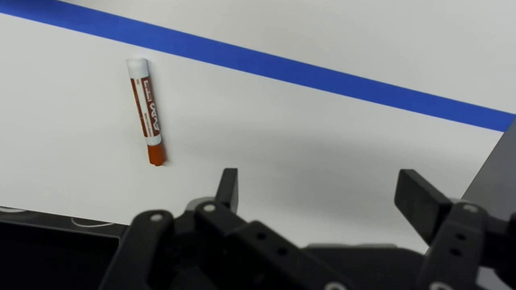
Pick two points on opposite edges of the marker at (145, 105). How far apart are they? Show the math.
True size ≈ 12.6 cm
Edge pixels: (136, 58), (157, 166)
Size in pixels = √((157 - 136)² + (166 - 58)²) = 110 px
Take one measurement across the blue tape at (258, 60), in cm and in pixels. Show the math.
True size ≈ 2.4 cm
Edge pixels: (254, 73), (259, 51)
Size in pixels = √((259 - 254)² + (73 - 51)²) = 23 px
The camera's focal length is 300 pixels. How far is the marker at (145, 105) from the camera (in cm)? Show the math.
Depth = focal length × true size / size in pixels = 300 × 12.6 / 110 = 34.4 cm
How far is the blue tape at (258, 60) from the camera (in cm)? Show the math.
Depth = focal length × true size / size in pixels = 300 × 2.4 / 23 = 31.3 cm
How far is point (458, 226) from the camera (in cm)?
9.6
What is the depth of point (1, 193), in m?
0.382
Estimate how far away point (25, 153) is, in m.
0.357
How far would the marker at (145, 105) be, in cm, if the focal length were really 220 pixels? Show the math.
Depth = focal length × true size / size in pixels = 220 × 12.6 / 110 = 25.2 cm
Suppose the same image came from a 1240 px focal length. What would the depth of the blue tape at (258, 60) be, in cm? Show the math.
Depth = focal length × true size / size in pixels = 1240 × 2.4 / 23 = 129.4 cm
